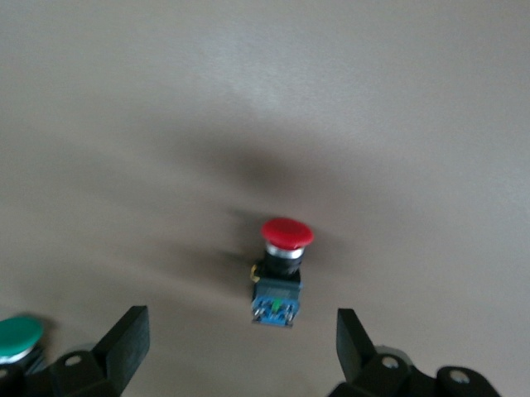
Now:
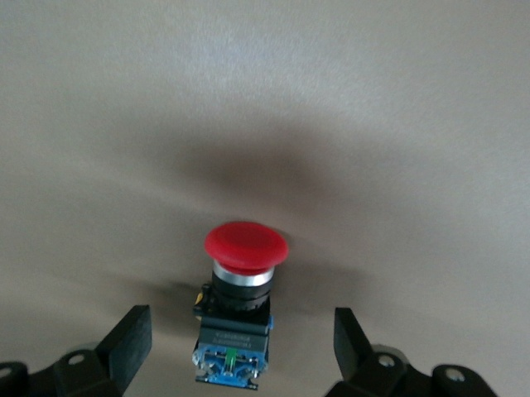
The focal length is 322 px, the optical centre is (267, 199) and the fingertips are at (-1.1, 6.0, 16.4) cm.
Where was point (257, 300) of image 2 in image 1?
[294, 267]
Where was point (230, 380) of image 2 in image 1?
[274, 321]
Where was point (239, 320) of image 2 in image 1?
[283, 280]
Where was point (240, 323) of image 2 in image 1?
[283, 282]
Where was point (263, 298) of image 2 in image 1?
[297, 266]
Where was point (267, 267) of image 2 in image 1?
[300, 246]
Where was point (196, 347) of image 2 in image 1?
[254, 298]
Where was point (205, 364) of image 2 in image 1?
[259, 310]
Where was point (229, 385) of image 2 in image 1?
[274, 324]
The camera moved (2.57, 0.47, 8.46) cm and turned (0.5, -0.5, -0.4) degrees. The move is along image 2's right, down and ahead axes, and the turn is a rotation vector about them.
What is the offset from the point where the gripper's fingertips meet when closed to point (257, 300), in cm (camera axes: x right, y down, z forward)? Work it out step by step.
Same point in image 1: (294, 267)
Lens distortion: small
Corrected for the turn = (294, 267) rotated by (-0.5, 0.5, 0.4) degrees = (296, 270)
Parallax in x = 296 - 257 = 39 px
Pixels from centre = 296 - 267 = 29 px
Depth = (focal length · move right - pixels from centre · move ahead) / parallax = (322 · 2.57 - 29 · 8.46) / 39 = (827.54 - 245.34) / 39 = 582.2 / 39 = 14.9 cm
Right of the camera = (x - centre x) · depth / focal length = (257 - 267) · 14.9 / 322 = -0.5 cm
Down from the camera = (y - centre y) · depth / focal length = (300 - 199) · 14.9 / 322 = 4.7 cm
From the fingertips = (right, down, depth) - fingertips = (-0.5, 4.7, 14.9) - (-1.1, 6.0, 16.4) = (0.6, -1.3, -1.5) cm
Would the fingertips close on that exact spot? maybe
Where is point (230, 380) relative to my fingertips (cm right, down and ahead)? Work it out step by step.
Same point in image 1: (274, 321)
Lens distortion: small
Corrected for the turn = (274, 321) rotated by (-0.5, 0.5, 0.4) degrees = (276, 324)
Parallax in y = 324 - 380 = -56 px
Pixels from centre = 324 - 199 = 125 px
Depth = (focal length · move down - pixels from centre · move ahead) / parallax = (322 · 0.47 - 125 · 8.46) / (-56) = (151.34 - 1057.5) / (-56) = -906.16 / (-56) = 16.2 cm
Right of the camera = (x - centre x) · depth / focal length = (230 - 267) · 16.2 / 322 = -1.9 cm
Down from the camera = (y - centre y) · depth / focal length = (380 - 199) · 16.2 / 322 = 9.1 cm
From the fingertips = (right, down, depth) - fingertips = (-1.9, 9.1, 16.2) - (-1.1, 6.0, 16.4) = (-0.8, 3.1, -0.2) cm
Would the fingertips close on that exact spot? no
